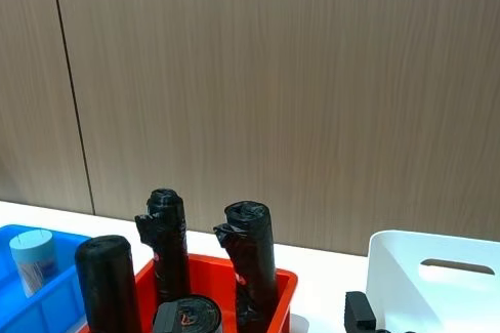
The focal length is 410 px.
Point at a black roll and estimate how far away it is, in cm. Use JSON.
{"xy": [103, 258], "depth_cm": 32.3}
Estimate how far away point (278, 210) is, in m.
0.641
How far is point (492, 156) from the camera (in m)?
0.519
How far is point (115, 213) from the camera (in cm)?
74.2
